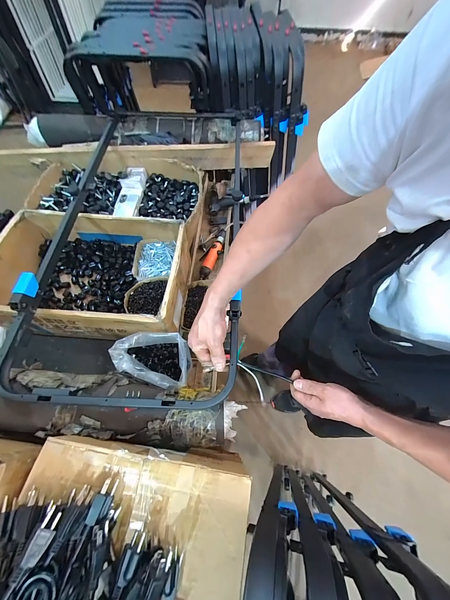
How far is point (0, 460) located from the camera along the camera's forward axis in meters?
0.359

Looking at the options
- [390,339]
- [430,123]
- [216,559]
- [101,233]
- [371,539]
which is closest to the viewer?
[430,123]

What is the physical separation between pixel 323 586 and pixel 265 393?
1.019 m

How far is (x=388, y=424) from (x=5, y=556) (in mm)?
592

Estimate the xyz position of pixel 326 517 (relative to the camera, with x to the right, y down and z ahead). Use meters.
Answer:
(0.182, 0.391, 0.434)

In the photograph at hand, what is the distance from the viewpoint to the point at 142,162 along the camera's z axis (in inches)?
38.47

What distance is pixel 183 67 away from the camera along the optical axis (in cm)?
94.5

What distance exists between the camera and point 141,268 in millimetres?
790

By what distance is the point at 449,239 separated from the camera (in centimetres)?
22.8

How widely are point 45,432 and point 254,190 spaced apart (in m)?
1.211

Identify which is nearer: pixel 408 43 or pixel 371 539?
pixel 408 43

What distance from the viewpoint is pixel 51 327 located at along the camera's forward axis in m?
0.654

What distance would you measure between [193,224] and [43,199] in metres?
0.583

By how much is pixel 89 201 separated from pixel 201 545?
1.104 m

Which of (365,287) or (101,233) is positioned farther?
(101,233)

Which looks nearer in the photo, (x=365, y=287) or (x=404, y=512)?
(x=365, y=287)

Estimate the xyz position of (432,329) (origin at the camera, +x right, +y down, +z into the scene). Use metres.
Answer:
(0.229, 0.033, 0.268)

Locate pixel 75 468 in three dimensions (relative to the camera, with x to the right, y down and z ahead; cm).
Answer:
(-23.3, 26.4, 37.8)

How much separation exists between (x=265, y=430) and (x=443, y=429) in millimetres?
969

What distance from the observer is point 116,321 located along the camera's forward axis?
59.5 centimetres

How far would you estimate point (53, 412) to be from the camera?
47.5cm

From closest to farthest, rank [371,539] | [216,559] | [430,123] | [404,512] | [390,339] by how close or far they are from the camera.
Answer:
[430,123] < [390,339] < [216,559] < [371,539] < [404,512]

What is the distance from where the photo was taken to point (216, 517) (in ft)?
1.158
